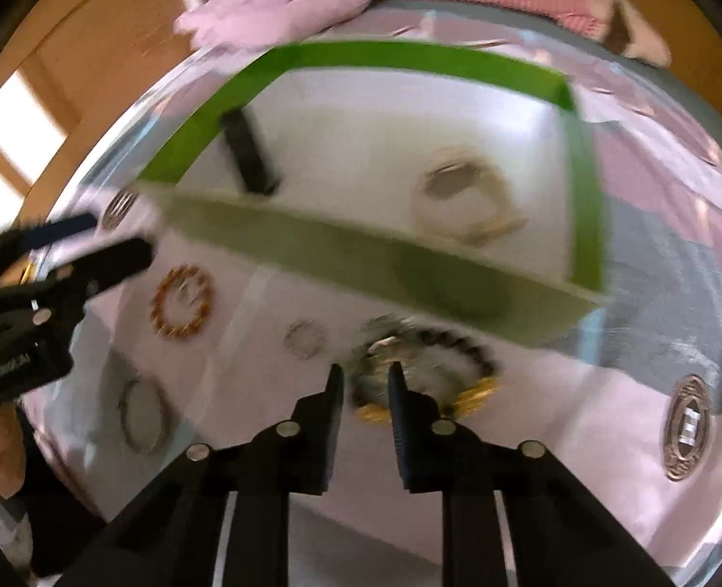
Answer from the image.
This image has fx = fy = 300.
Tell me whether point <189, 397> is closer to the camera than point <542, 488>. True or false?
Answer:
False
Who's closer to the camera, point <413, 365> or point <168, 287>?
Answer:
point <413, 365>
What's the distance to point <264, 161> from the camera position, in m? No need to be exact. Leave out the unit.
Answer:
0.20
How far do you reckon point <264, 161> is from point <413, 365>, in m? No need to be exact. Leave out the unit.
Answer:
0.17
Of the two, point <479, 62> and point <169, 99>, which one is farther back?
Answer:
point <169, 99>
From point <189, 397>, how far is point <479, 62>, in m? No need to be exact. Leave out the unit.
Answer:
0.33
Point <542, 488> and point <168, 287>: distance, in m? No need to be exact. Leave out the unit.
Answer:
0.25
